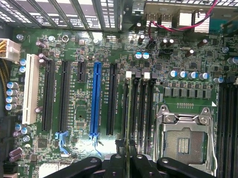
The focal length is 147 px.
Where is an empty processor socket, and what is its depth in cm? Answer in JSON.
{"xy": [184, 139], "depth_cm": 18.6}
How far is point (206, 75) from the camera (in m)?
0.183
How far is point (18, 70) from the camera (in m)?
0.189
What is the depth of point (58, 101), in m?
0.189
